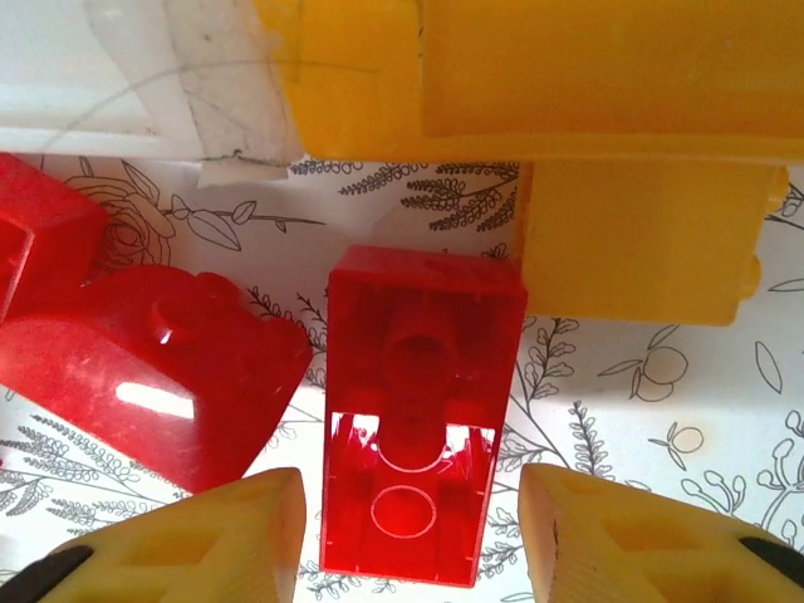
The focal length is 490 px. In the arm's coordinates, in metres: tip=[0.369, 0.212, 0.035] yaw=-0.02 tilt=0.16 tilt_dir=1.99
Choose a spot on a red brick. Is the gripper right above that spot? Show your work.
Red brick: at (421, 427)
Spot straight below the gripper: (411, 488)
Gap right in the picture ≈ 0.002 m
Gap up in the picture ≈ 0.014 m
Picture right, in the arm's axes = (cos(yaw), sin(yaw)) = (cos(-0.02), sin(-0.02)) = (1.000, -0.020)
Picture up, in the arm's axes = (-sin(yaw), cos(yaw)) = (0.020, 1.000)
Move = gap right × picture right + gap up × picture up = 0.002 × (1.000, -0.020) + 0.014 × (0.020, 1.000) = (0.002, 0.014) m
Goal = tip + move = (0.369, 0.212) + (0.002, 0.014) = (0.371, 0.226) m
Length of the move = √(0.002² + 0.014²) = 0.014 m
Lined up (within 0.02 m)? 0.014 < 0.02, so yes
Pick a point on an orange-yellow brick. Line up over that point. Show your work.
Orange-yellow brick: at (641, 239)
Spot straight below the gripper: (411, 488)
Gap right in the picture ≈ 0.038 m
Gap up in the picture ≈ 0.047 m
Picture right, in the arm's axes = (cos(yaw), sin(yaw)) = (cos(-0.02), sin(-0.02)) = (1.000, -0.020)
Picture up, in the arm's axes = (-sin(yaw), cos(yaw)) = (0.020, 1.000)
Move = gap right × picture right + gap up × picture up = 0.038 × (1.000, -0.020) + 0.047 × (0.020, 1.000) = (0.039, 0.046) m
Goal = tip + move = (0.369, 0.212) + (0.039, 0.046) = (0.408, 0.258) m
Length of the move = √(0.039² + 0.046²) = 0.060 m
Lined up before moving (within 0.02 m)? 0.060 ≥ 0.02, so no
